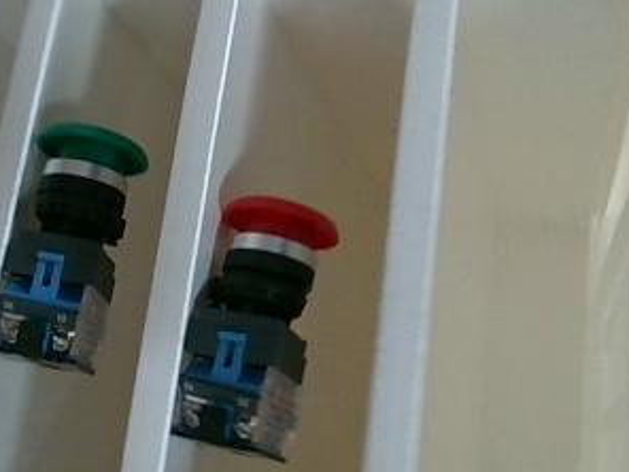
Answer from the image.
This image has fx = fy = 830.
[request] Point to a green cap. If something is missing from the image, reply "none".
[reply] column 96, row 147
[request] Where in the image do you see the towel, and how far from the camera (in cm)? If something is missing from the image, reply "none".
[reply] none
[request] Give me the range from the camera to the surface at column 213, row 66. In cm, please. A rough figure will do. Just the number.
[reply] 25
